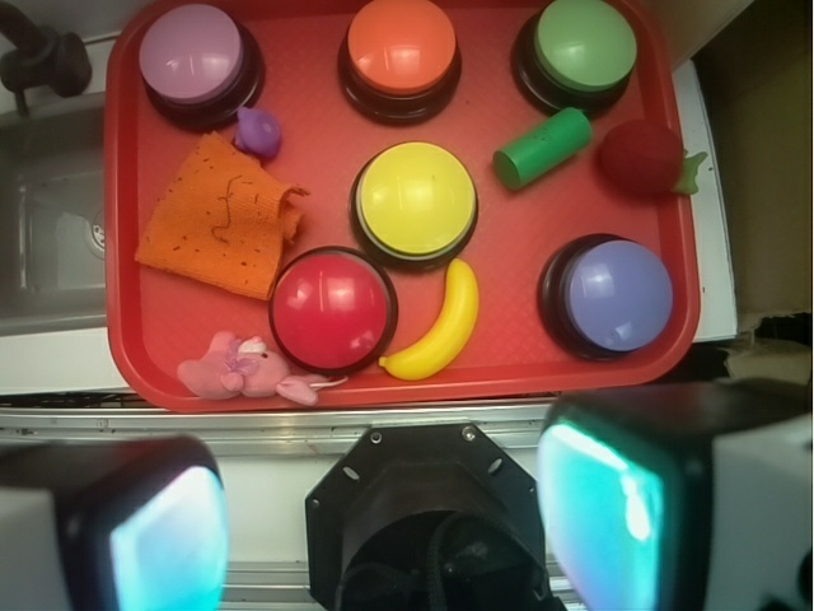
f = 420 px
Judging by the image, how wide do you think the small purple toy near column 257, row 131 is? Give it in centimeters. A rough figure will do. roughly 3 centimeters
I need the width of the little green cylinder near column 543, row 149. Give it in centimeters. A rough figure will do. Around 3 centimeters, I'd say.
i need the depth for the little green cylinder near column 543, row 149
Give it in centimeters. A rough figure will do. It's roughly 27 centimeters from the lens.
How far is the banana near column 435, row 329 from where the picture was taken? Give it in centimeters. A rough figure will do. Its depth is about 28 centimeters.
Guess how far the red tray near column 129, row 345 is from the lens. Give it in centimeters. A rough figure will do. 28 centimeters from the camera.
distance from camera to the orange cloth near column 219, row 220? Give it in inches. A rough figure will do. Estimated at 11 inches.
